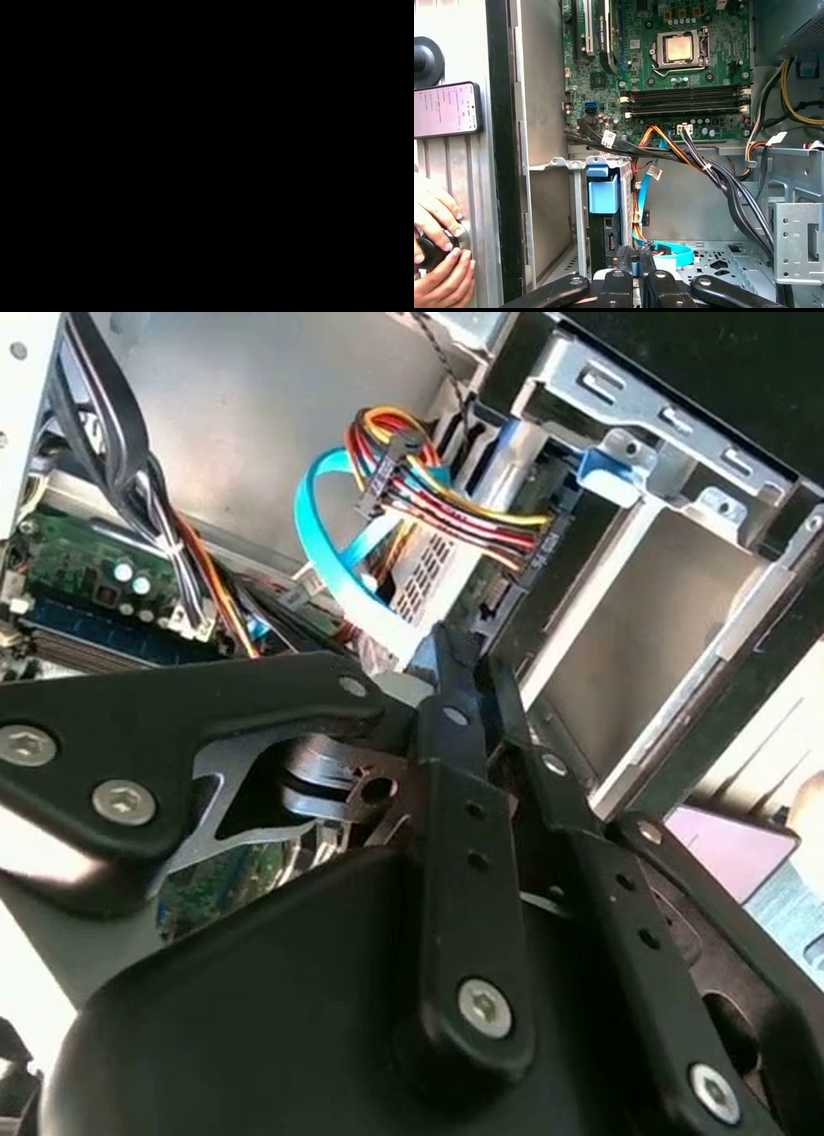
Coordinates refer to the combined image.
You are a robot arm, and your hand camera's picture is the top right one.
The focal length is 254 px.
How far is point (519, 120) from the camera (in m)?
0.20
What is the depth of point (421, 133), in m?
0.40
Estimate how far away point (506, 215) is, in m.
0.20
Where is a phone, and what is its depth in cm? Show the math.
Pixel: (446, 109)
Edges: (444, 85), (449, 134)
Size in the image = sqrt((449 - 444)**2 + (134 - 85)**2) = 49 px
Physical size ~ 7.6 cm
Distance = focal length * physical size / size in the image = 254 * 7.6 / 49 = 39.4 cm
